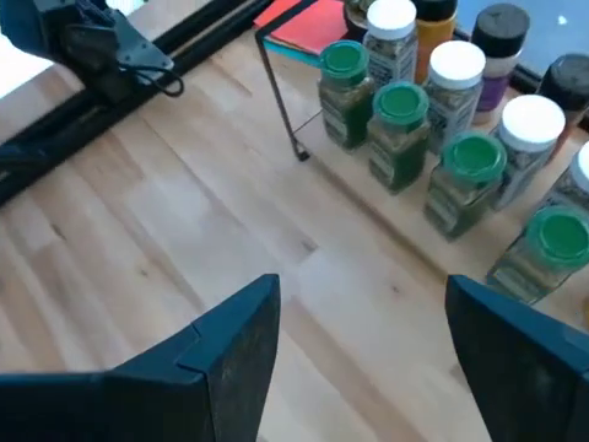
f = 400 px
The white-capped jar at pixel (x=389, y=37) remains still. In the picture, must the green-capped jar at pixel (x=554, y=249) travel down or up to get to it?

up

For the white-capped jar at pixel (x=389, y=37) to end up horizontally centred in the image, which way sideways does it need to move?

left

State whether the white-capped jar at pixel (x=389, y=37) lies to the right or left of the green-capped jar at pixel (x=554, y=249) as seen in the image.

left

